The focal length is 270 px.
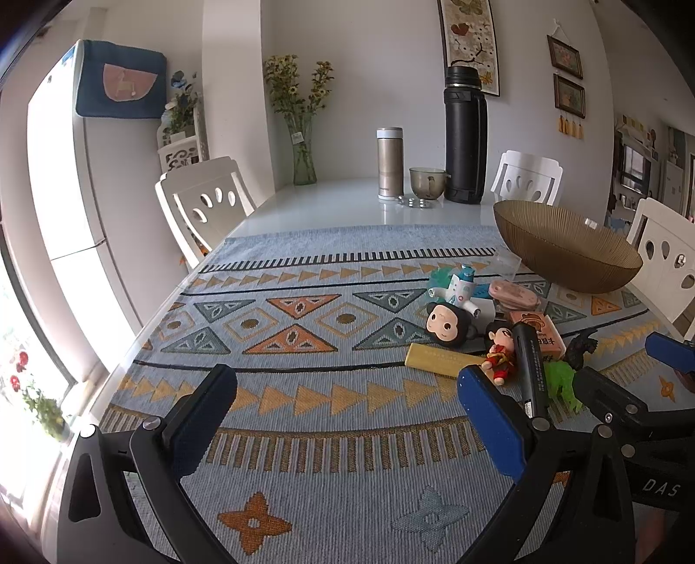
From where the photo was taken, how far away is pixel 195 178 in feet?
1.975

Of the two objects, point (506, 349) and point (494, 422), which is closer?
point (494, 422)

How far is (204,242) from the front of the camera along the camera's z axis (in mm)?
625

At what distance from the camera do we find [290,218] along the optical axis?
1.866 ft

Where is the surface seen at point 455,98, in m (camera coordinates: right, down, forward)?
(0.278, -0.482, 0.501)

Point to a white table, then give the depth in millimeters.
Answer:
(339,204), 641 millimeters

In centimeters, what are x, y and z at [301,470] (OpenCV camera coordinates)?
(-2.6, 11.0, 13.4)

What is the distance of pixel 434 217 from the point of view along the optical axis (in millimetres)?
532

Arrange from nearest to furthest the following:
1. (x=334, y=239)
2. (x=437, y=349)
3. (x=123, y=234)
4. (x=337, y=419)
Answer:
1. (x=337, y=419)
2. (x=437, y=349)
3. (x=334, y=239)
4. (x=123, y=234)

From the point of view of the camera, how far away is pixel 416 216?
53.7cm

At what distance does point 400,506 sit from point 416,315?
7.09 inches

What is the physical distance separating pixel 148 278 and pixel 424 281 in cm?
105.3

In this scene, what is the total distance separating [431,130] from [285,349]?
105.1cm

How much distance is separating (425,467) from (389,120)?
1088mm

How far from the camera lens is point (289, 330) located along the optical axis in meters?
0.250

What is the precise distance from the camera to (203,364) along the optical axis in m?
0.211

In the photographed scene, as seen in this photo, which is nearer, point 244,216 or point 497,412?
point 497,412

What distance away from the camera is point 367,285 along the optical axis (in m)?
0.310
